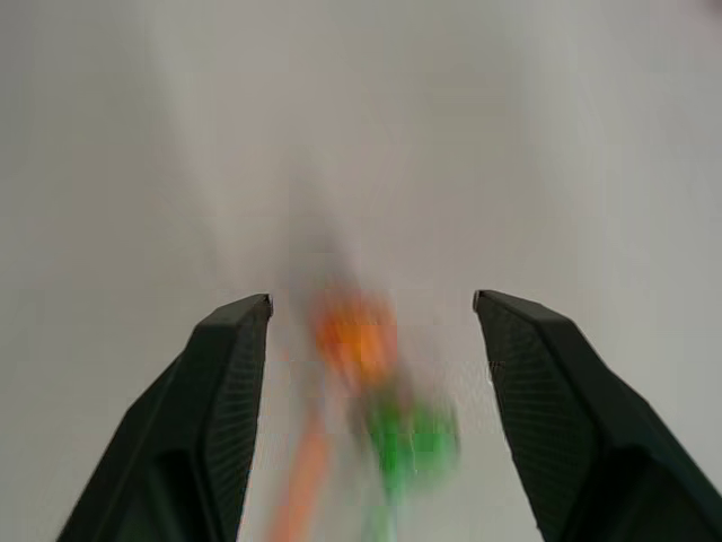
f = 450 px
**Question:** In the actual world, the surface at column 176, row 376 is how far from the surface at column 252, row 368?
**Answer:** 1.8 cm

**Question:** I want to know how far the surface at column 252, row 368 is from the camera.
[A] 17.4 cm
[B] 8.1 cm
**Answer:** [B] 8.1 cm

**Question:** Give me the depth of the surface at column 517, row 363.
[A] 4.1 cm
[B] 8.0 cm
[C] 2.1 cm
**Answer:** [B] 8.0 cm

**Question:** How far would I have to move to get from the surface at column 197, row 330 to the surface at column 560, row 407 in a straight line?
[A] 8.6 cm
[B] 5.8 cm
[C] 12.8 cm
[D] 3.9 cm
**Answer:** [B] 5.8 cm

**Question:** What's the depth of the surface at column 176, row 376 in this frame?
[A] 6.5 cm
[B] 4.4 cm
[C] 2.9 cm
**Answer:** [A] 6.5 cm

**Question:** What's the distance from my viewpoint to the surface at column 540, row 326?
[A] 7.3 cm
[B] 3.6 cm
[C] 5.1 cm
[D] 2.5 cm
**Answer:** [A] 7.3 cm

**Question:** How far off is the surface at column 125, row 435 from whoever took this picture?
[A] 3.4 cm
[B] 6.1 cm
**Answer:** [B] 6.1 cm

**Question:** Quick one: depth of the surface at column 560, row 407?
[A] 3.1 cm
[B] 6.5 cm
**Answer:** [B] 6.5 cm

